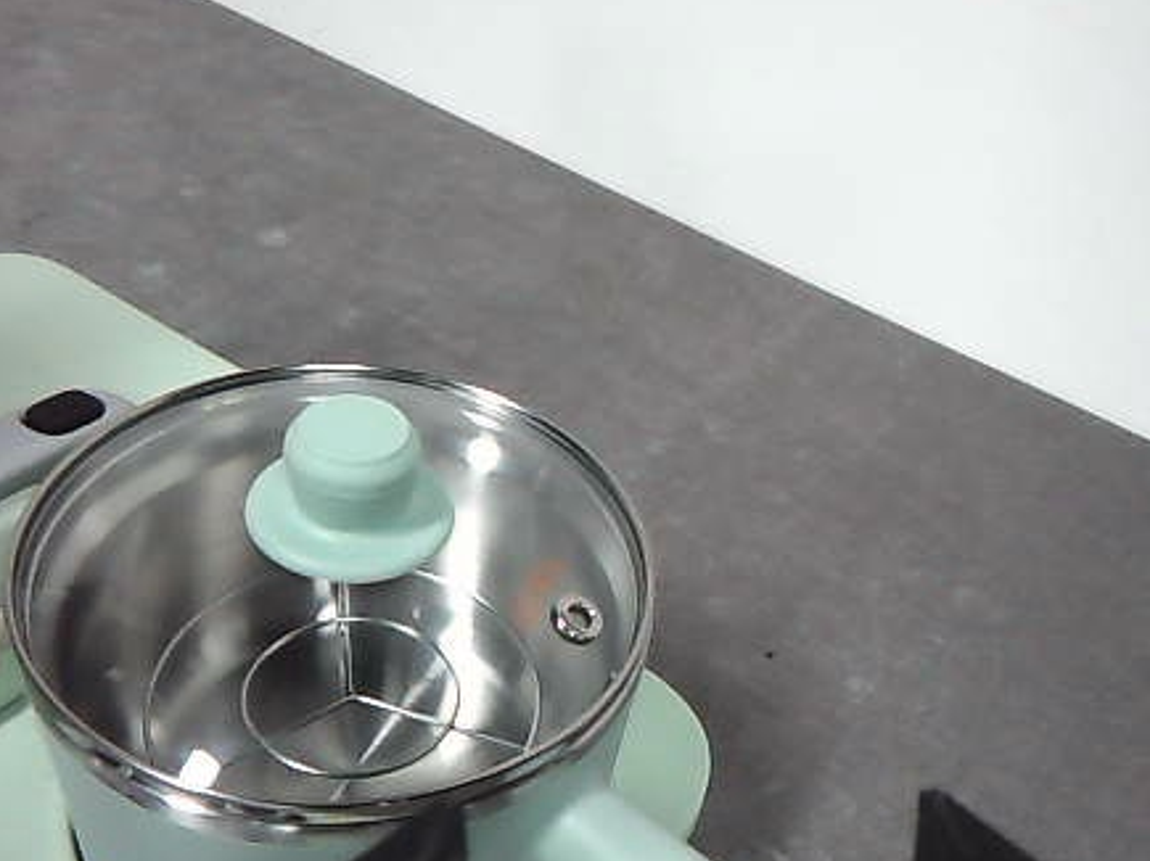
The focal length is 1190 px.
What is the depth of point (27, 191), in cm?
66.2
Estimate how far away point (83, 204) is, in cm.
66.2
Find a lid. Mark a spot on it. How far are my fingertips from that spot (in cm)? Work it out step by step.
Where the fingertips would meet: pixel (696, 836), depth: about 12.3 cm
Lid: pixel (416, 627), depth: about 33.5 cm
Ahead = object depth - fingertip depth = 33.5 - 12.3 = 21.2 cm
Right of the fingertips: about -7.7 cm
Down from the fingertips: about -0.8 cm
Total distance = sqrt(ahead^2 + right^2 + down^2) = sqrt(21.2^2 + (-7.7)^2 + (-0.8)^2) = 22.6 cm
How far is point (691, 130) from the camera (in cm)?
74.0
